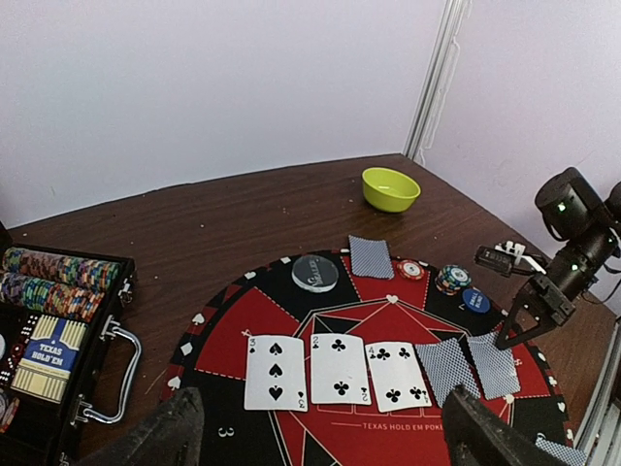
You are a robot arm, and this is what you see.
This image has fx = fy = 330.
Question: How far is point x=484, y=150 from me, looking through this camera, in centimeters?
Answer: ~73.7cm.

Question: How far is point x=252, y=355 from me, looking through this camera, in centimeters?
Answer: ~31.9cm.

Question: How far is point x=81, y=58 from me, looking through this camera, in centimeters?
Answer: ~33.6cm.

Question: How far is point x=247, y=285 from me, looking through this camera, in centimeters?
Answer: ~39.8cm.

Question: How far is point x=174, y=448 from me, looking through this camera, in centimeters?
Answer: ~7.5cm.

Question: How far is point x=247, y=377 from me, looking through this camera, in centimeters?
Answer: ~30.1cm.

